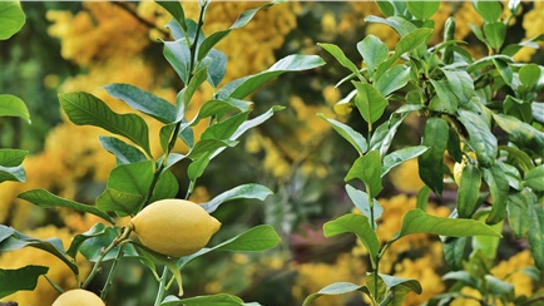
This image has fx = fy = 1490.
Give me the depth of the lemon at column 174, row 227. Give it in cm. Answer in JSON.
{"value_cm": 151.2}
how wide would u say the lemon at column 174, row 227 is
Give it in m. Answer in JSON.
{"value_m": 0.059}
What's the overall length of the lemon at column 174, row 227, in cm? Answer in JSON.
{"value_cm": 8.9}
